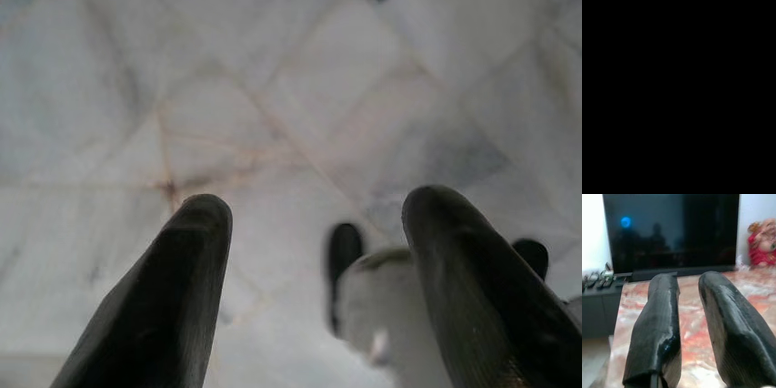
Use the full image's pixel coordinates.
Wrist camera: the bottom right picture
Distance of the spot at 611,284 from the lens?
52.1 inches
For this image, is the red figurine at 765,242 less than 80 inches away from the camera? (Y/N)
Y
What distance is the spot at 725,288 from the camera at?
3.0 inches
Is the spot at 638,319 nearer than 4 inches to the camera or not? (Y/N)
Y
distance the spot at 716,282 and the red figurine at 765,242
62.2 inches
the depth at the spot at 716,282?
3.3 inches
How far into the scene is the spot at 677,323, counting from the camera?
2.5 inches
